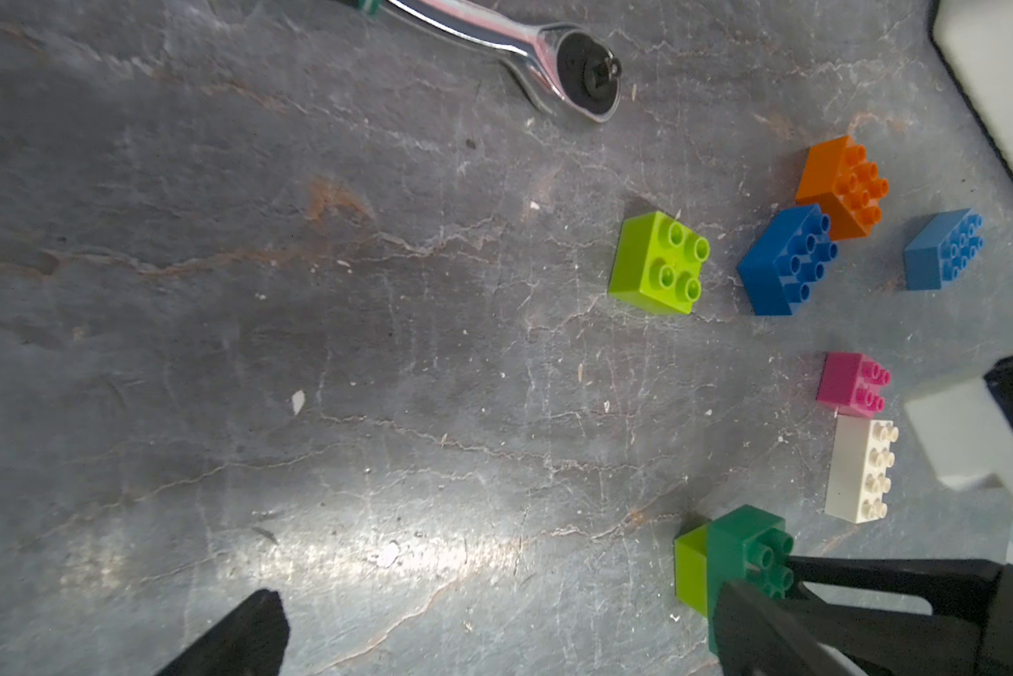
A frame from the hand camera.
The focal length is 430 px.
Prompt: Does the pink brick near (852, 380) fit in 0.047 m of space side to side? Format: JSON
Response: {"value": true}

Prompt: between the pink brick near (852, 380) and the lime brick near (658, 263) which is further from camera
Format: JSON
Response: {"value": "pink brick"}

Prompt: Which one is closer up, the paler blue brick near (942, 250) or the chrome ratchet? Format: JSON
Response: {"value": "chrome ratchet"}

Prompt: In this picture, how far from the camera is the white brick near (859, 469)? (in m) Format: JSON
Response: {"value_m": 0.278}

